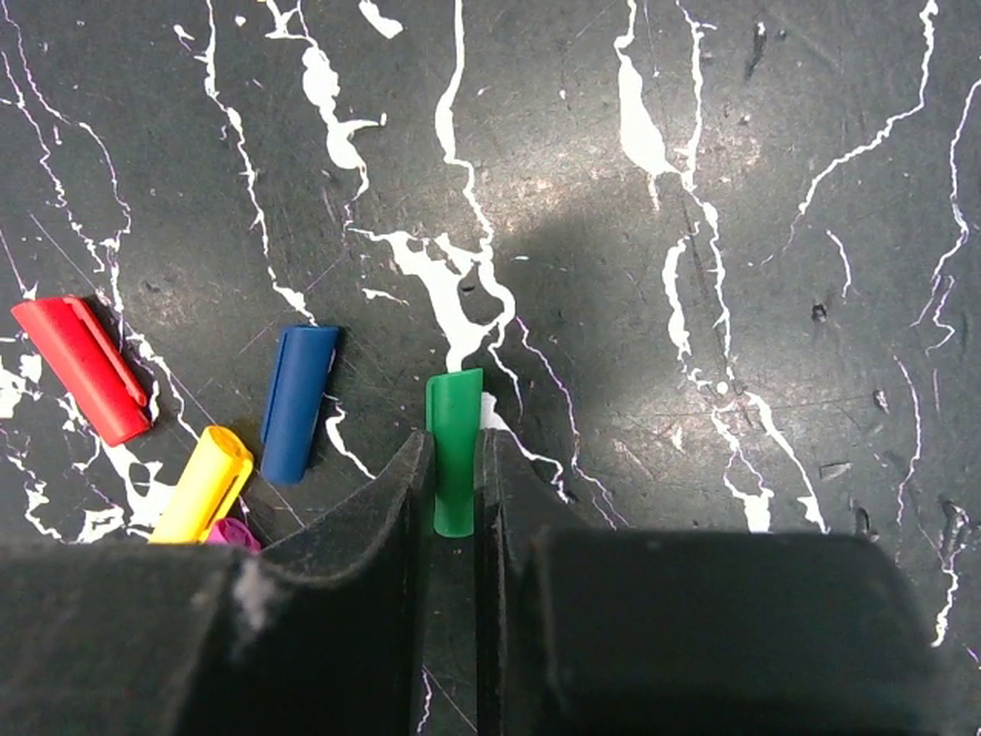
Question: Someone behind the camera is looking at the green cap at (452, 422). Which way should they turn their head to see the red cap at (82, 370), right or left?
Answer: left

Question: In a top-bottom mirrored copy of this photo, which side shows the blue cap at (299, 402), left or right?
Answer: left

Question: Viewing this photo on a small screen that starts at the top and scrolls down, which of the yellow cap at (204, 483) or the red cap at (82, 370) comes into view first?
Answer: the red cap

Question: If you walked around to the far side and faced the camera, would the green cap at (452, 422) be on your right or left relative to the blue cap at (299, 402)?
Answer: left

